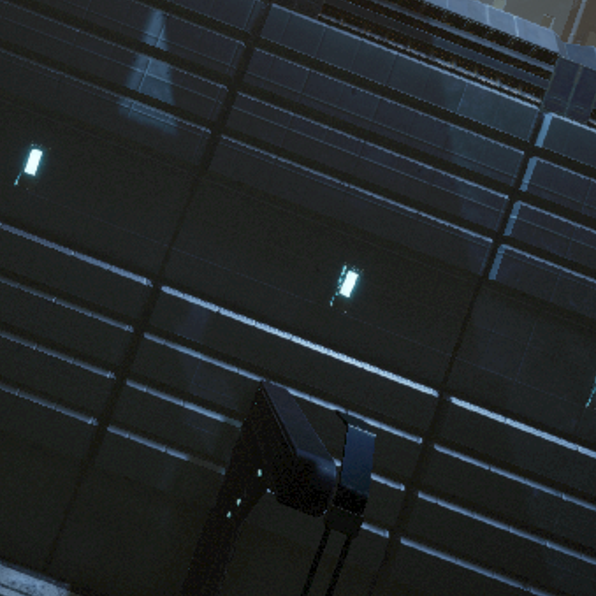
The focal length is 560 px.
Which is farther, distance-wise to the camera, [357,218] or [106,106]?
[357,218]

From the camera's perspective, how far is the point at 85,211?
10373mm

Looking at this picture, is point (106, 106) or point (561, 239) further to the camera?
point (561, 239)

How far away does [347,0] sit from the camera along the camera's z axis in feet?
37.1

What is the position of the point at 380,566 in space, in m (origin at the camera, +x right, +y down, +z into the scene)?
(1.44, 5.06, 12.44)

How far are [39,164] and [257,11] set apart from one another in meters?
5.26

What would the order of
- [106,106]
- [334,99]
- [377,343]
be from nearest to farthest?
[106,106] → [334,99] → [377,343]

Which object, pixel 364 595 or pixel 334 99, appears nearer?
pixel 334 99

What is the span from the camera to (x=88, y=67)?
32.2ft

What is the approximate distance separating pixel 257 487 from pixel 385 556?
3.91 m

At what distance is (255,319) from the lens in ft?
37.8

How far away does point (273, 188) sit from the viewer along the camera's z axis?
1086cm

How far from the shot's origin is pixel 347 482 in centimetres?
694

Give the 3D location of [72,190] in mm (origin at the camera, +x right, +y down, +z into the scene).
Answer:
(-4398, -2080, 10267)

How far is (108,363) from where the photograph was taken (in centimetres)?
1065

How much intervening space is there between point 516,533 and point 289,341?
224 inches

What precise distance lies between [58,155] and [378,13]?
730 centimetres

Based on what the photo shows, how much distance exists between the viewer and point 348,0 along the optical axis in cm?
1131

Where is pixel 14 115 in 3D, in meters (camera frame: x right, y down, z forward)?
(-5.52, -3.54, 9.85)

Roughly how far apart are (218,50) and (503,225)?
6.68m

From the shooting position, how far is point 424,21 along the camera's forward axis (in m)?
11.5

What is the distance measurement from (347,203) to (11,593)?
9.35 m

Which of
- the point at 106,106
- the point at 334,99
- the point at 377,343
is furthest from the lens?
the point at 377,343
